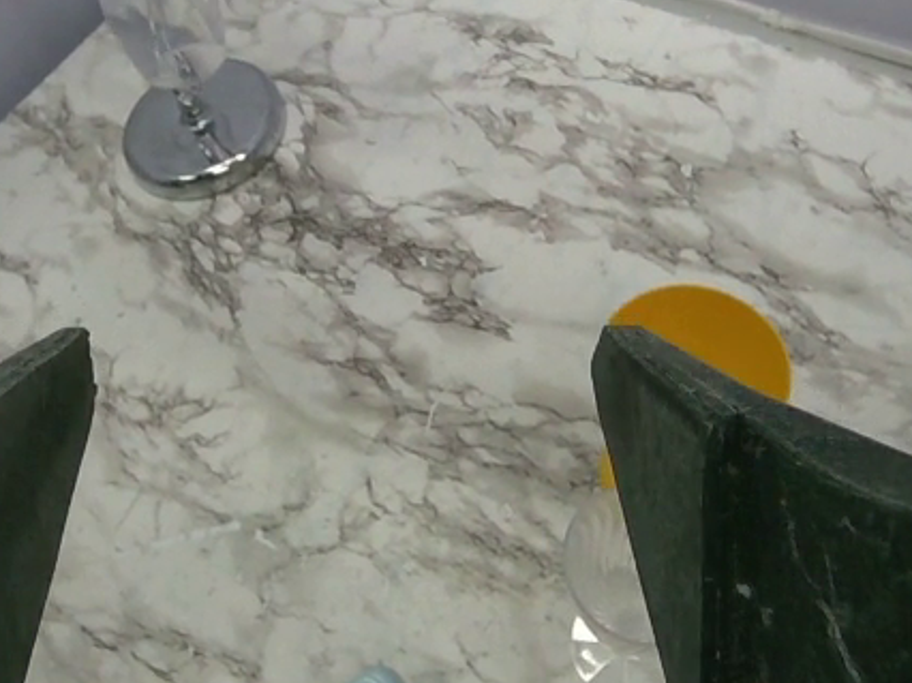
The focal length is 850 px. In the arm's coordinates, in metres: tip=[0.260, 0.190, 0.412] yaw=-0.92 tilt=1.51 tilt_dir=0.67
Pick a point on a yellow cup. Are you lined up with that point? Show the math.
Yellow cup: pixel (705, 322)
Spot straight below the gripper: (518, 676)
Offset right in the image ≈ 0.111 m
Offset up in the image ≈ 0.121 m
Image right, in the arm's axes = (cos(yaw), sin(yaw)) = (cos(-0.92), sin(-0.92)) = (0.606, -0.796)
Image up, in the arm's axes = (-sin(yaw), cos(yaw)) = (0.796, 0.606)
Move = offset right × image right + offset up × image up = 0.111 × (0.606, -0.796) + 0.121 × (0.796, 0.606) = (0.164, -0.015) m
Goal = tip + move = (0.260, 0.190) + (0.164, -0.015) = (0.424, 0.175) m
Length of the move = √(0.164² + (-0.015)²) = 0.165 m
Lined up (within 0.02 m)? 0.165 ≥ 0.02, so no
